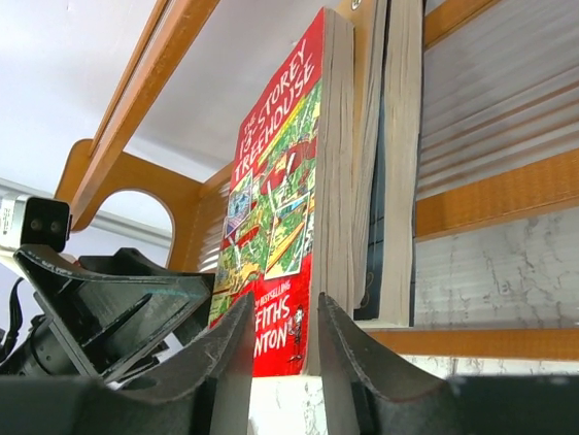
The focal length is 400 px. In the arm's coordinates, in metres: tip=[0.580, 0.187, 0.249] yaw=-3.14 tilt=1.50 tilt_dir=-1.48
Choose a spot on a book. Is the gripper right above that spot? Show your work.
Book: at (290, 185)
Spot straight below the gripper: (561, 394)
Gap right in the image: about -0.015 m
Gap up in the image: about 0.077 m
Image right, in the arm's axes = (cos(yaw), sin(yaw)) = (cos(-3.14), sin(-3.14)) = (-1.000, -0.002)
Image up, in the arm's axes = (-sin(yaw), cos(yaw)) = (0.002, -1.000)
Move = gap right * image right + gap up * image up = -0.015 * (-1.000, -0.002) + 0.077 * (0.002, -1.000) = (0.015, -0.077) m
Target = tip + move = (0.580, 0.187) + (0.015, -0.077) = (0.595, 0.110) m
Length of the move = sqrt(0.015^2 + (-0.077)^2) = 0.078 m
Lined up (within 0.02 m)? 0.078 >= 0.02, so no
